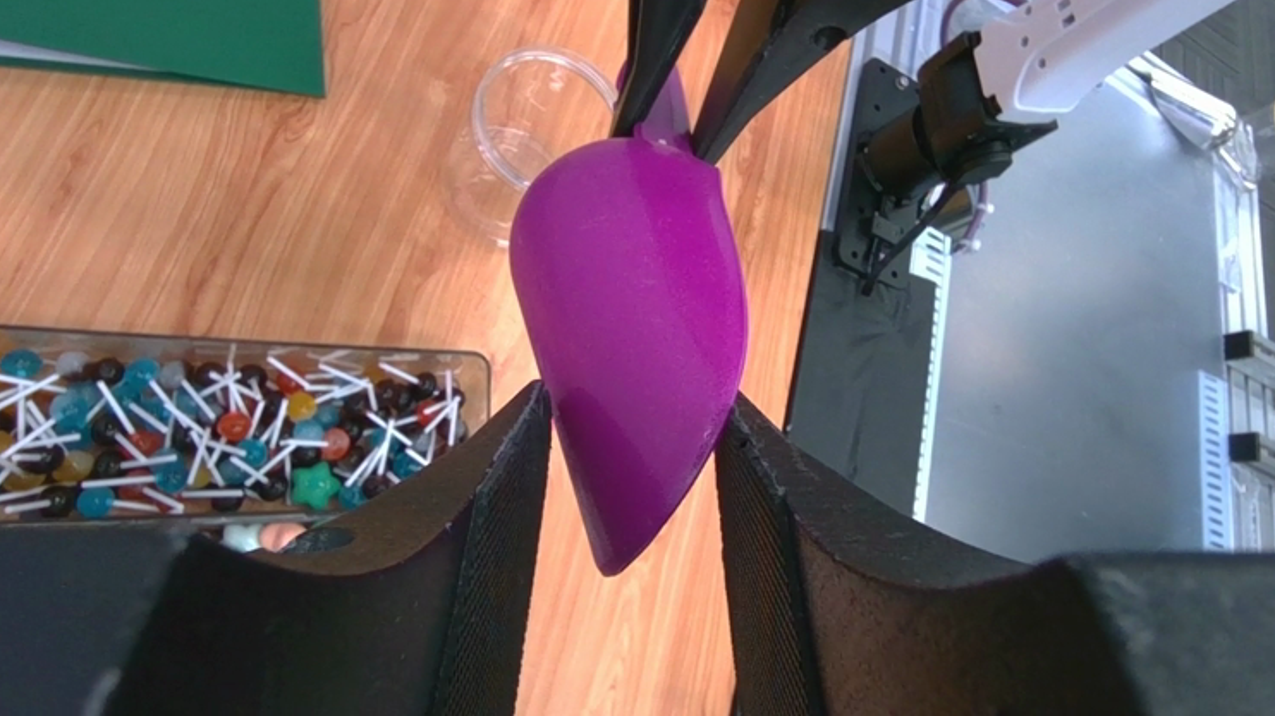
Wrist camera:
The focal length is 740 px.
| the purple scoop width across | 41 millimeters |
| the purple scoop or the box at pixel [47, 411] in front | the purple scoop |
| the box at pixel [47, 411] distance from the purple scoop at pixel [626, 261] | 328 millimeters |
